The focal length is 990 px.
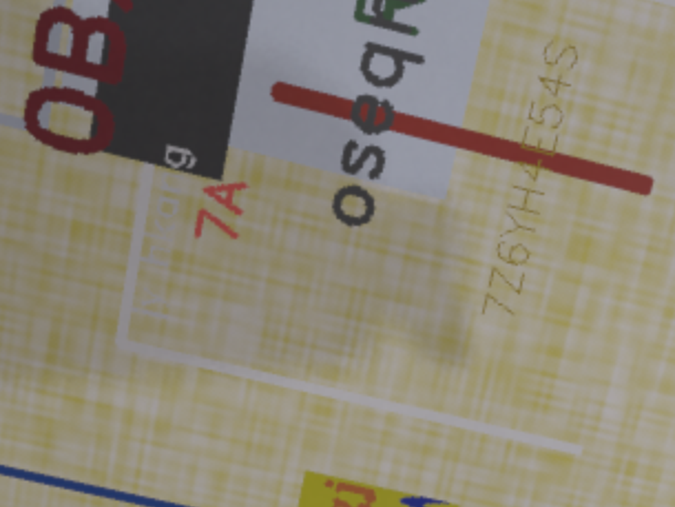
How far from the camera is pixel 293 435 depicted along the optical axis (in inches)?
9.11

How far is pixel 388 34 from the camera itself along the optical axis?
0.714ft

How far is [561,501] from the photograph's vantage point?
221 mm

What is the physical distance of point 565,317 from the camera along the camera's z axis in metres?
0.217

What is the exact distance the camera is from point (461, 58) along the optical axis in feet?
0.706
